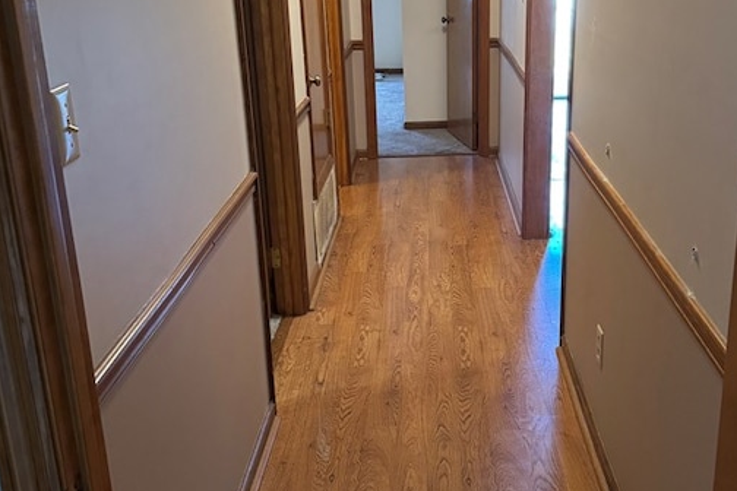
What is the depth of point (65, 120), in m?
1.163
